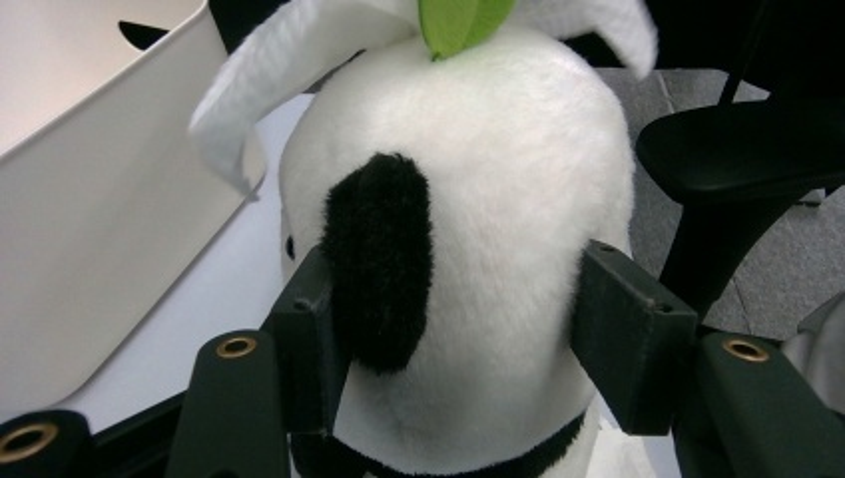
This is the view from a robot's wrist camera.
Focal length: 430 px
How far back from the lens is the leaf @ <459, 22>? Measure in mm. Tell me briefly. From the lens, the leaf @ <459, 22> is about 89 millimeters away.
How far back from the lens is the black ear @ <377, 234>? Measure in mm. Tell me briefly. From the lens, the black ear @ <377, 234> is about 82 millimeters away.
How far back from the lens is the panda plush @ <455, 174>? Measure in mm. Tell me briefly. From the lens, the panda plush @ <455, 174> is about 85 millimeters away.
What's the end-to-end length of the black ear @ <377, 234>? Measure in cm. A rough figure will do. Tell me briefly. The longest visible dimension of the black ear @ <377, 234> is 4 centimeters.
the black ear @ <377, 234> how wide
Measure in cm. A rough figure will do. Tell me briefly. A grasp on the black ear @ <377, 234> requires a jaw opening of about 2 centimeters.
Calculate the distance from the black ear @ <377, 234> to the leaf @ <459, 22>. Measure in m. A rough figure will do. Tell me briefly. Measured in 3D, the distance from the black ear @ <377, 234> to the leaf @ <459, 22> is 0.05 meters.
